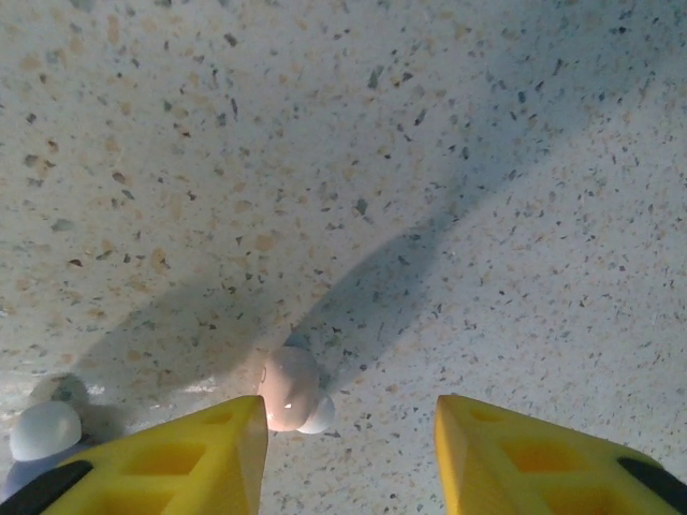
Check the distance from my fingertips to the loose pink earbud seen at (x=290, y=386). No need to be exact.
Approximately 0.02 m.
